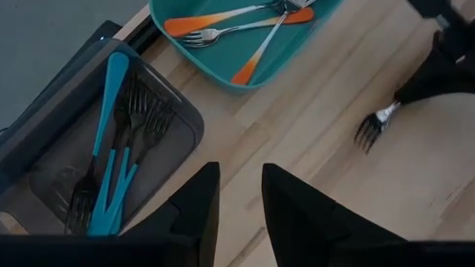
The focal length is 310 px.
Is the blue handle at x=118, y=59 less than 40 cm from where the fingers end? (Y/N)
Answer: Y
